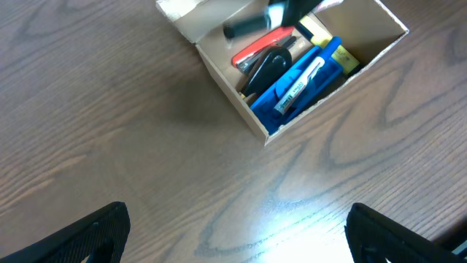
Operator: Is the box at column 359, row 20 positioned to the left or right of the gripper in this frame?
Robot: right
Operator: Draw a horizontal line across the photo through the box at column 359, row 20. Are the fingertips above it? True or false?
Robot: False.
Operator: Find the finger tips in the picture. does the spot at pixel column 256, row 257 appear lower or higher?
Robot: Lower.
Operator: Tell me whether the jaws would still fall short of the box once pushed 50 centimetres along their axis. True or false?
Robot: False.
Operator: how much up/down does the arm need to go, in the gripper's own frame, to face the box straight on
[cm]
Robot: up 6.8
